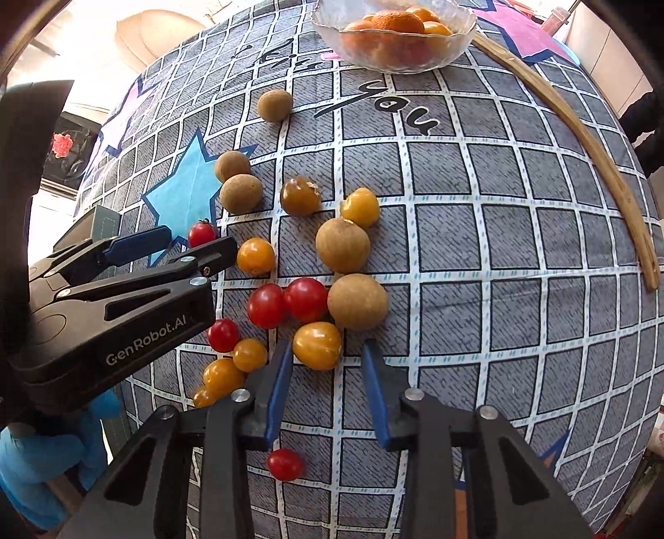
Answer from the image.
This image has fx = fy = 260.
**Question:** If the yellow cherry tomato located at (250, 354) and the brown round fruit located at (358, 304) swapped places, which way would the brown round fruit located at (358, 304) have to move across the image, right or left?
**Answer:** left

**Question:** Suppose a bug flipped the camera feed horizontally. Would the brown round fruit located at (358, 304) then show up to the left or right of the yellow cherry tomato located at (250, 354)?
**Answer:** left

